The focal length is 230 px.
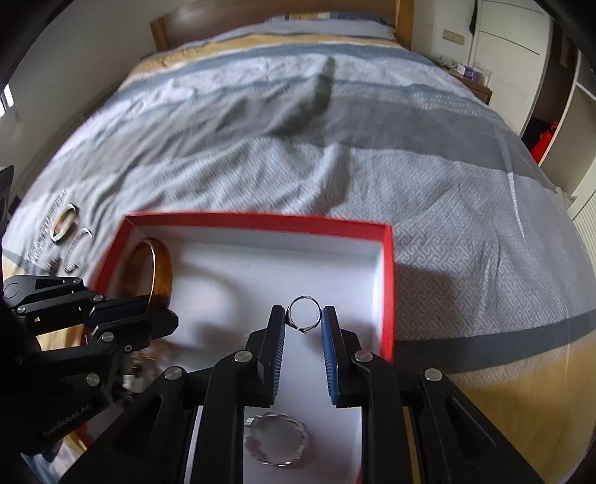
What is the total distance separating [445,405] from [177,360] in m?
0.156

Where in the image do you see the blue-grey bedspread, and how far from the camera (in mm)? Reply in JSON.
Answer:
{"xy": [372, 167], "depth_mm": 193}

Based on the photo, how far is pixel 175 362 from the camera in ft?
0.425

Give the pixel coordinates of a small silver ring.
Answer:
(303, 312)

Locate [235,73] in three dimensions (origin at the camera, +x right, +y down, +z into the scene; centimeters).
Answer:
(-17.5, -46.9, 44.1)

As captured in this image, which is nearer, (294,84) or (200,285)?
(200,285)

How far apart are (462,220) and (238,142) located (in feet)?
0.784

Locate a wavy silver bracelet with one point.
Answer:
(276, 439)

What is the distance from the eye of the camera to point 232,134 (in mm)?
243

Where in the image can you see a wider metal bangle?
(65, 222)

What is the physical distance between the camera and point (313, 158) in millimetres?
202

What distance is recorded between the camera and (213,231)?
0.499ft

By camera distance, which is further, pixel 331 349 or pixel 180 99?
pixel 180 99

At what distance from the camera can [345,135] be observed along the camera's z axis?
0.224 meters

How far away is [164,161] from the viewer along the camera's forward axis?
23.9cm

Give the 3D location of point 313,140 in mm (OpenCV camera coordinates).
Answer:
(11, -119, 220)

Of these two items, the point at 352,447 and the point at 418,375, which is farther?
the point at 352,447

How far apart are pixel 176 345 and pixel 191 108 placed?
41.4 centimetres

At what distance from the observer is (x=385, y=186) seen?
0.588 feet

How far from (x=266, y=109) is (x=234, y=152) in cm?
12.0

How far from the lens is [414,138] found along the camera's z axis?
21.7cm
